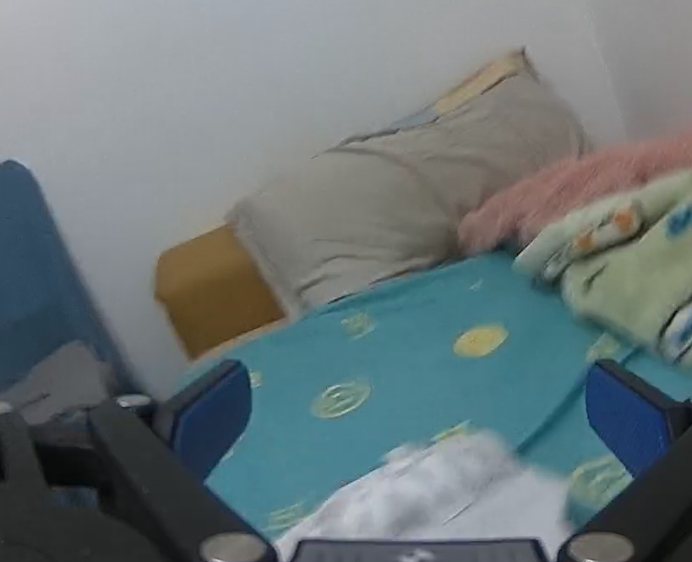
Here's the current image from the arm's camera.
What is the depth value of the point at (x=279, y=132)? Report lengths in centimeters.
About 130.8 centimeters.
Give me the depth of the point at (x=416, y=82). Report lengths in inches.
Looks like 50.5 inches.
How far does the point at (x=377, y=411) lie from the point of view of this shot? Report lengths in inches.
30.1 inches or so.
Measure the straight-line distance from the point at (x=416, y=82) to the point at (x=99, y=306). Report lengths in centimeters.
The distance is about 90.0 centimeters.
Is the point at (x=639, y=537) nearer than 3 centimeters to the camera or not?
No
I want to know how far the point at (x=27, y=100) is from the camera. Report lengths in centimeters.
Estimated at 128.6 centimeters.
